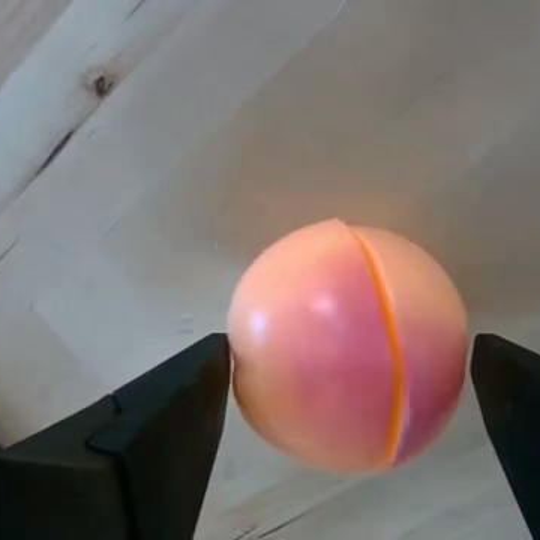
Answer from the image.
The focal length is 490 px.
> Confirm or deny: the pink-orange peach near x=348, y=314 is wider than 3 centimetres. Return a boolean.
true
